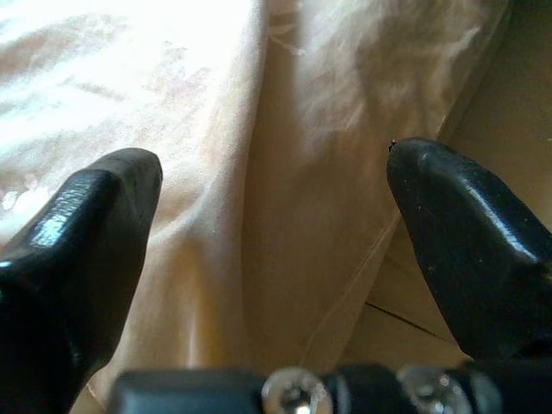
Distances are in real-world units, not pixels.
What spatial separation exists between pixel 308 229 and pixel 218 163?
0.138 ft

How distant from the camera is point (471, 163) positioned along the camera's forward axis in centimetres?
7.2

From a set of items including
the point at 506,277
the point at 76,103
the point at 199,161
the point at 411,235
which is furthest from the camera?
the point at 76,103

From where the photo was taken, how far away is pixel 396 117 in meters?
0.16

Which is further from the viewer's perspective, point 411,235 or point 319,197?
point 319,197

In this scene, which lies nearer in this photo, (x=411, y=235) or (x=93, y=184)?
(x=93, y=184)

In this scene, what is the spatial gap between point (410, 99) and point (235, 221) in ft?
0.37

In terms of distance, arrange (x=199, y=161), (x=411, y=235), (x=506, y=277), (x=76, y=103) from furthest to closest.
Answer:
(x=76, y=103), (x=199, y=161), (x=411, y=235), (x=506, y=277)

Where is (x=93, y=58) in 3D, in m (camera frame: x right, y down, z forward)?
(-0.104, -0.080, 0.186)

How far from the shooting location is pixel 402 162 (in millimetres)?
90

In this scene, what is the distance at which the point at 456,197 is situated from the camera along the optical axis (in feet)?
0.22

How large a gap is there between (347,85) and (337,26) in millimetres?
39

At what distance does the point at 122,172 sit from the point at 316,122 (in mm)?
90

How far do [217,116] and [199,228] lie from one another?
52mm

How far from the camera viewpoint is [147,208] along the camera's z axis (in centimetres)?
8.8

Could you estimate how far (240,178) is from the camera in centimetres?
12.2

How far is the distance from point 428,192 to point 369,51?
11.4 cm

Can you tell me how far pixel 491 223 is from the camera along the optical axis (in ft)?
0.20

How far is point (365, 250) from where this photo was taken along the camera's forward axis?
0.15 meters

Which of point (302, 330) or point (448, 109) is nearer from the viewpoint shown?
point (302, 330)

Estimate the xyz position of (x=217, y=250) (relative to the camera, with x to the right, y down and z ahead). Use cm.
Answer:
(-2.0, 1.5, 11.0)

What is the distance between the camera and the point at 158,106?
6.10 inches

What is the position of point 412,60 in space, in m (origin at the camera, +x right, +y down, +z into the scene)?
(0.068, -0.074, 0.177)
